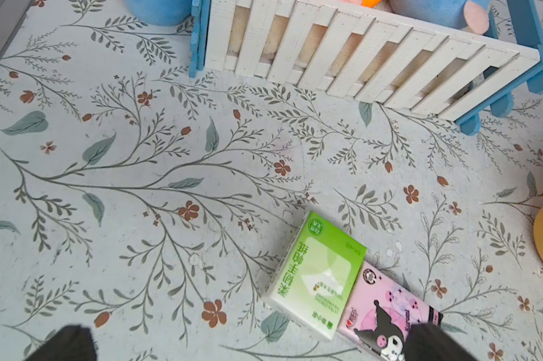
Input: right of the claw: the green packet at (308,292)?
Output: yes
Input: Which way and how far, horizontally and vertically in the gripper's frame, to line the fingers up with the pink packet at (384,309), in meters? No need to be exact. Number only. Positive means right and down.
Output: 0.09, 0.13
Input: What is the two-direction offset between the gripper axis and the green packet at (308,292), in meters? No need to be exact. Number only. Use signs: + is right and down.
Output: 0.04, 0.11
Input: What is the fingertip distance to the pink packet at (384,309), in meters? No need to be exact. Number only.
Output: 0.20
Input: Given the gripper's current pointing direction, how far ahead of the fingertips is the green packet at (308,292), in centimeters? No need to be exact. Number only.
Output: 12
